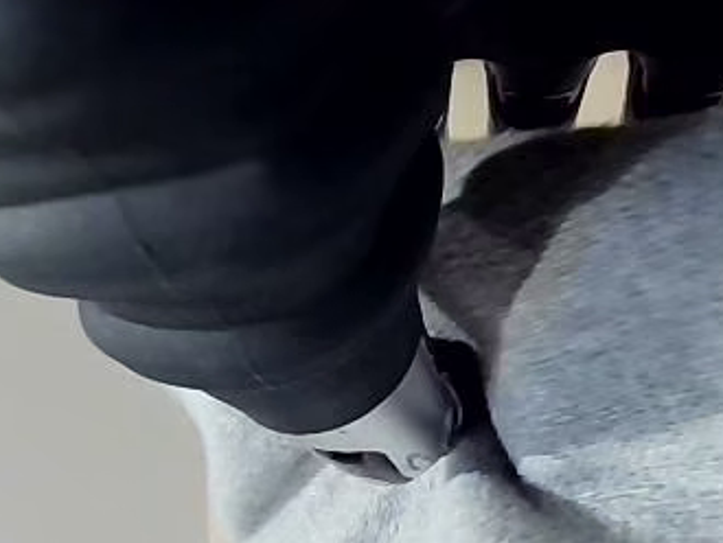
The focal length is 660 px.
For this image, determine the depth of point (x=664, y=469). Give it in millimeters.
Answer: 71
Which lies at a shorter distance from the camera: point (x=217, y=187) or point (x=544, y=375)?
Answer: point (x=217, y=187)
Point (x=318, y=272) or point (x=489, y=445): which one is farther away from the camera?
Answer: point (x=489, y=445)
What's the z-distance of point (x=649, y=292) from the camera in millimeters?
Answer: 77
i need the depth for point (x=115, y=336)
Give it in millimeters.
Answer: 73
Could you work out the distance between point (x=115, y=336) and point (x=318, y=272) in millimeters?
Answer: 24
